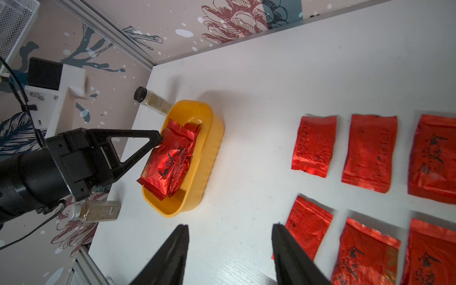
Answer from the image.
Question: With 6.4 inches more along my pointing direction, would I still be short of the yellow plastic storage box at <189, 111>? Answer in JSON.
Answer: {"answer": true}

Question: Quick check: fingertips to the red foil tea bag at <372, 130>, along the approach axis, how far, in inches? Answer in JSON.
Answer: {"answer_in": 6.2}

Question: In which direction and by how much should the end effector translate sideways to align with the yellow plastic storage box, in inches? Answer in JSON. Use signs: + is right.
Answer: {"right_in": -4.4}

